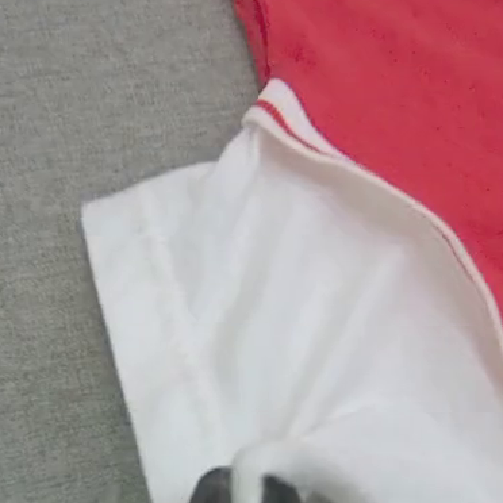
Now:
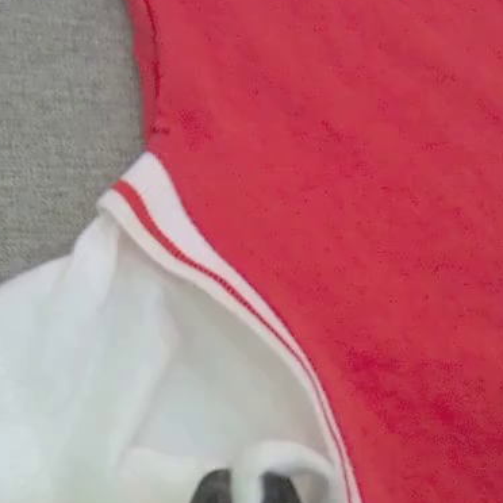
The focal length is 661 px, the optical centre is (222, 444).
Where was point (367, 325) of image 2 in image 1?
[477, 202]
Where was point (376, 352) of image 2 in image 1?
[491, 223]
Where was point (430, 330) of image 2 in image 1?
out of view
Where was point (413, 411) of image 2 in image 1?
out of view
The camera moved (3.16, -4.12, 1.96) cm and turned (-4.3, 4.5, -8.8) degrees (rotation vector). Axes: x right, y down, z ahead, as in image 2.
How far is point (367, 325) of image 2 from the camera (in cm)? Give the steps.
Match in image 1: (477, 202)
Lens distortion: small
Without the rotation = (477, 202) rotated by (4.3, -4.5, 8.8) degrees = (463, 191)
Parallax in y = 191 - 325 = -134 px
Pixels from centre = 191 - 444 = -253 px
Depth = (focal length * move down - pixels from centre * move ahead) / parallax = (661 * (-4.12) - (-253) * 1.96) / (-134) = (-2723.32 - (-495.88)) / (-134) = -2227.44 / (-134) = 16.6 cm
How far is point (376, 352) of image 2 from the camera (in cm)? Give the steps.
Match in image 1: (491, 223)
Lens distortion: small
Without the rotation = (491, 223) rotated by (4.3, -4.5, 8.8) degrees = (472, 214)
Parallax in y = 214 - 352 = -138 px
Pixels from centre = 214 - 444 = -230 px
Depth = (focal length * move down - pixels from centre * move ahead) / parallax = (661 * (-4.12) - (-230) * 1.96) / (-138) = (-2723.32 - (-450.8)) / (-138) = -2272.52 / (-138) = 16.5 cm
